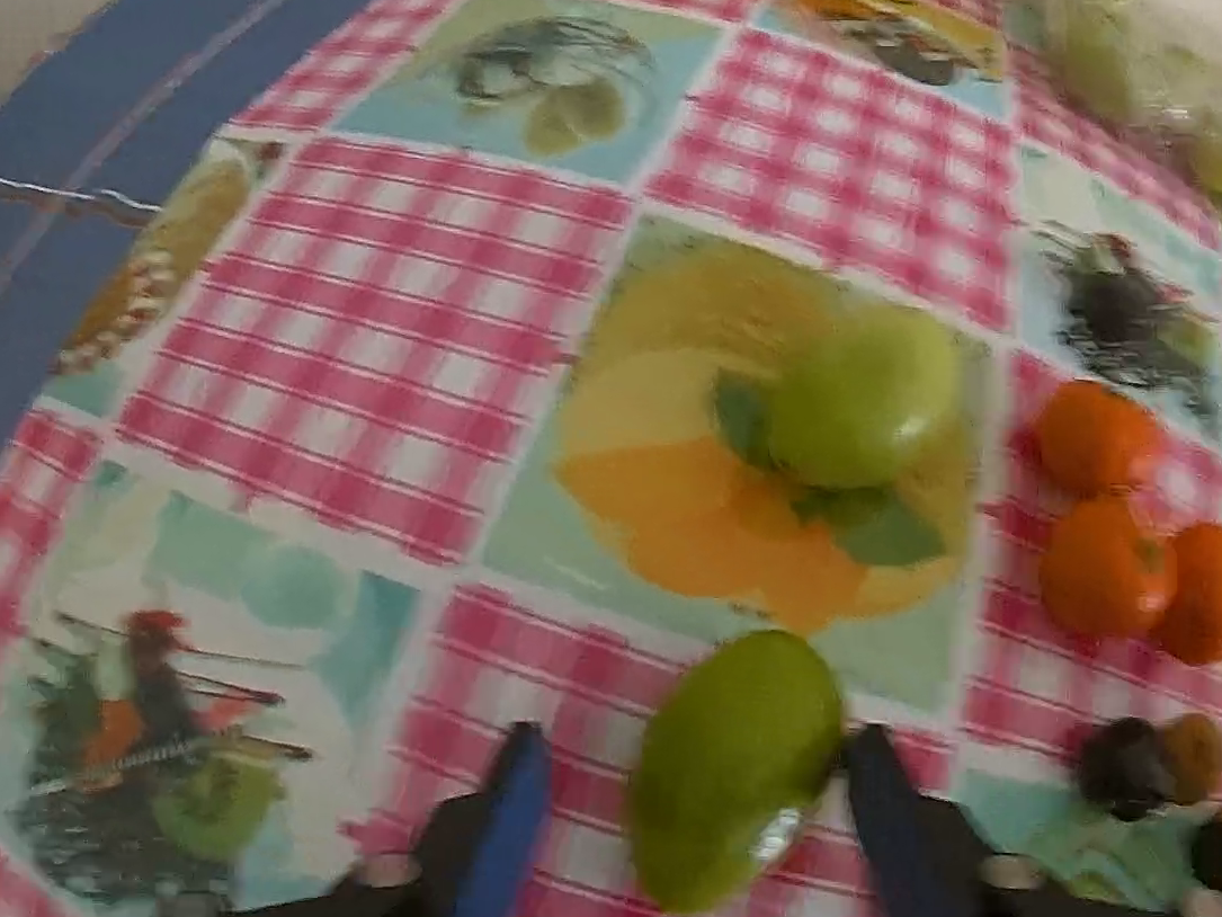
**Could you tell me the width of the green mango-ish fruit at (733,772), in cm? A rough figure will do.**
roughly 3 cm

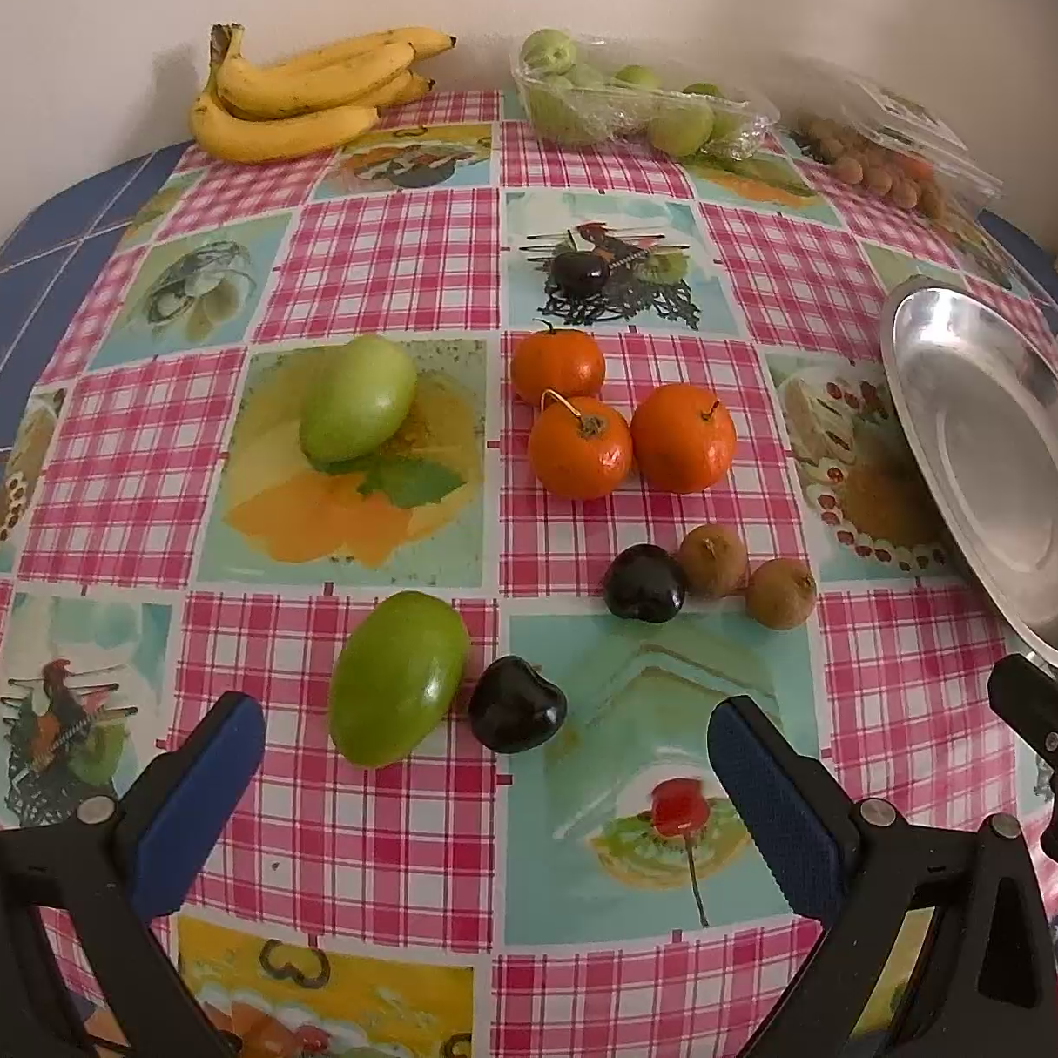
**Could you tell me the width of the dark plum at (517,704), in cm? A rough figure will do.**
roughly 3 cm

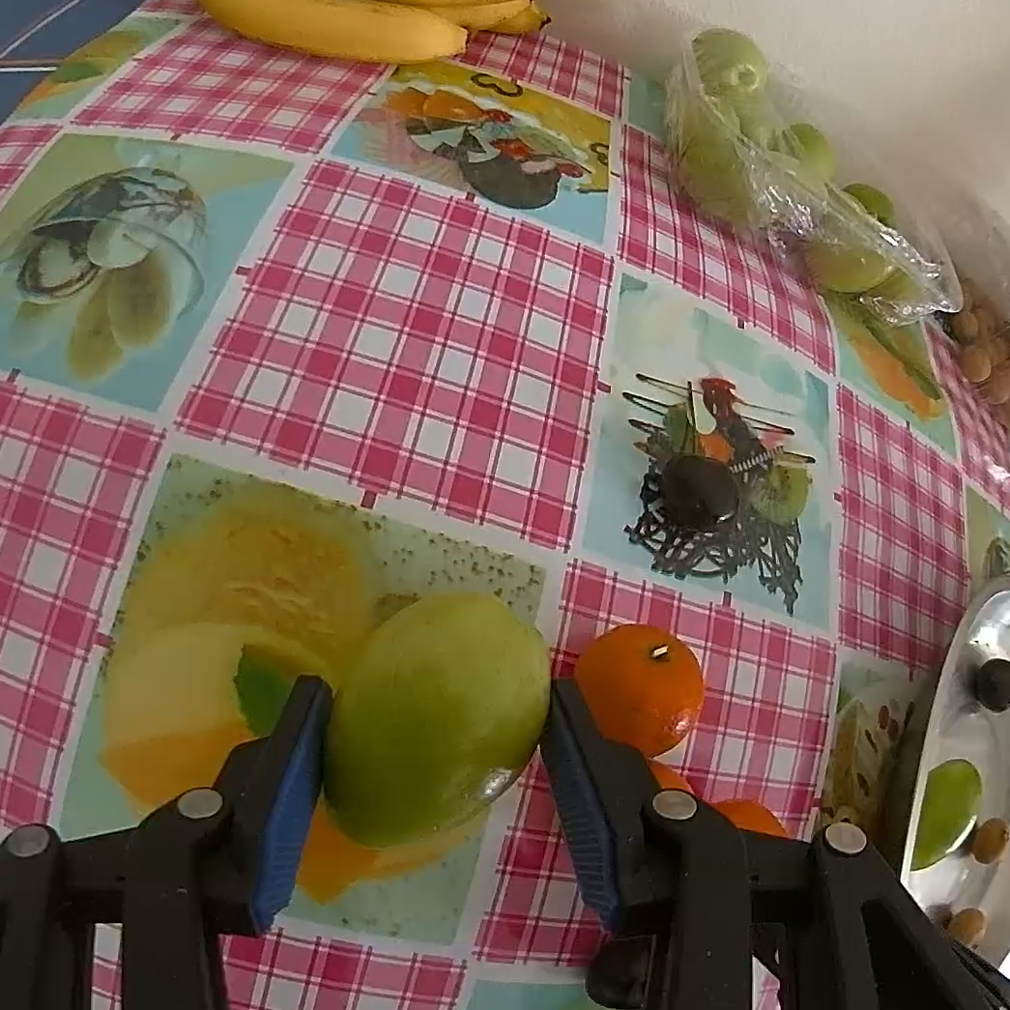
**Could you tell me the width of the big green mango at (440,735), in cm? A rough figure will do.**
roughly 4 cm

